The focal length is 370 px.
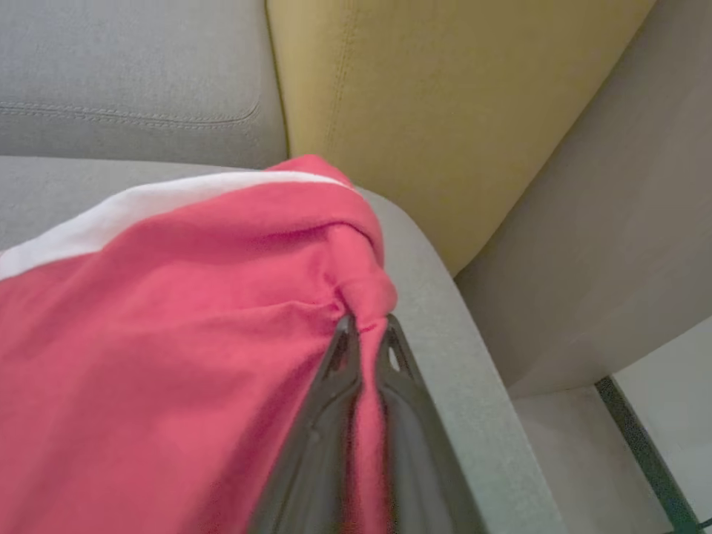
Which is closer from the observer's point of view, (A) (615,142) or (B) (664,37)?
(B) (664,37)

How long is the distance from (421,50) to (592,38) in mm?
160

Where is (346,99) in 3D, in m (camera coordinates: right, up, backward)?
(-0.009, 0.163, -0.371)

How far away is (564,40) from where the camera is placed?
1.085 ft

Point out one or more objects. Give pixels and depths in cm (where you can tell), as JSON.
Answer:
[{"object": "yellow backrest", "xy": [423, 96], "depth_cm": 35.2}, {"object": "red garment", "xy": [147, 334]}]

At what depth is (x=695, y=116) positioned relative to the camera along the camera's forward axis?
1.074 feet

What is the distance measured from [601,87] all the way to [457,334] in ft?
1.18

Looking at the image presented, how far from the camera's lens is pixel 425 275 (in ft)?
0.91

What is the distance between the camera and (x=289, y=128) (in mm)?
465

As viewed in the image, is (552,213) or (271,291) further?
(552,213)

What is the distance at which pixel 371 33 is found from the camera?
324 mm

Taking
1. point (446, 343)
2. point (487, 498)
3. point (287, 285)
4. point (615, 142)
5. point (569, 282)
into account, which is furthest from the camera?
point (569, 282)

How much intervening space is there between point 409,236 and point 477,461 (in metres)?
0.18

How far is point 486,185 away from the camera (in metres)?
0.45

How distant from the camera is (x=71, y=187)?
243 millimetres

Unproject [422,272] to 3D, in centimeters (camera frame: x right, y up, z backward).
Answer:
(5.0, -0.5, -27.7)

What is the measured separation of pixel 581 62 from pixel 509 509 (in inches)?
15.30

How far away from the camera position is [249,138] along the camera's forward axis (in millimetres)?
423
